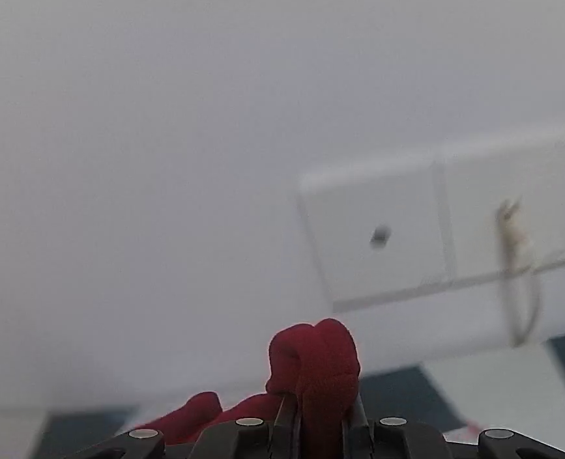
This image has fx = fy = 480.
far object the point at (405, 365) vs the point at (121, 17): the point at (405, 365)
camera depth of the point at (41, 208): 12.7 inches
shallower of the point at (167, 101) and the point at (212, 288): the point at (167, 101)
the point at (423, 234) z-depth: 11.9 inches
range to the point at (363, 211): 11.8 inches
